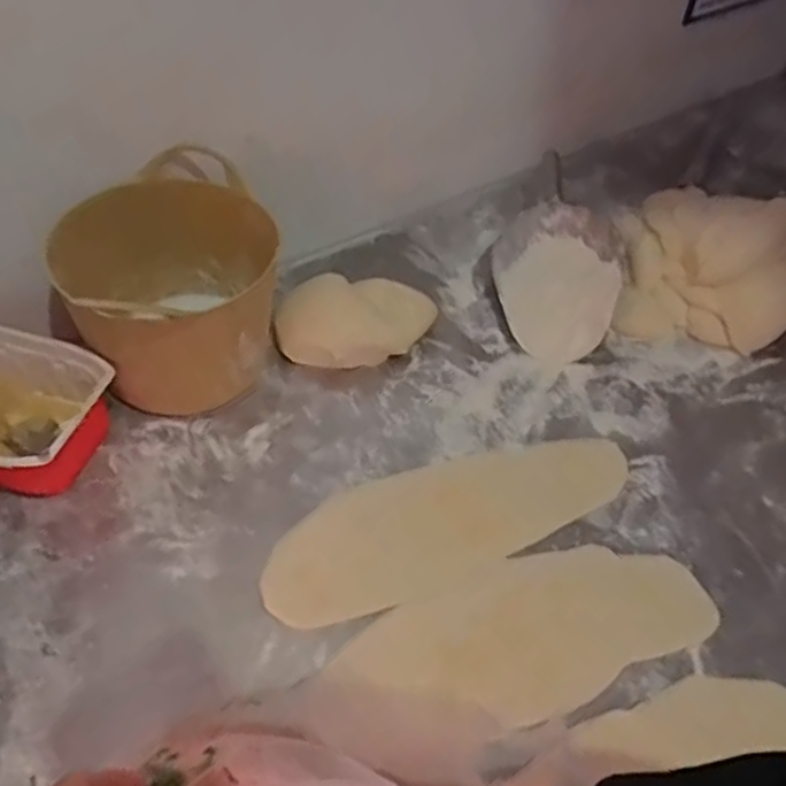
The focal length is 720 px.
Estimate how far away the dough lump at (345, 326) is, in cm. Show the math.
Opposite edges: (275, 311), (429, 328)
Real size ≈ 16.8 cm
Apparent size = √((429 − 275)² + (328 − 311)²) = 155 px
Depth = focal length × real size ÷ apparent size = 720 × 16.8 ÷ 155 = 78.0 cm
